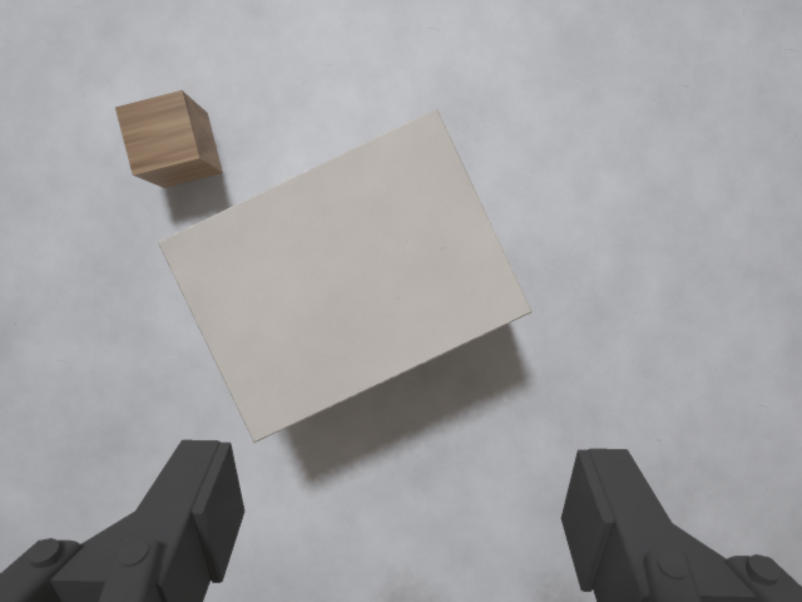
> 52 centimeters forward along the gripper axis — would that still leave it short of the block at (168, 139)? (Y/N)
N
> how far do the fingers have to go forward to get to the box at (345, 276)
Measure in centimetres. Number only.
14.3
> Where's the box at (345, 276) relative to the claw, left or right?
left
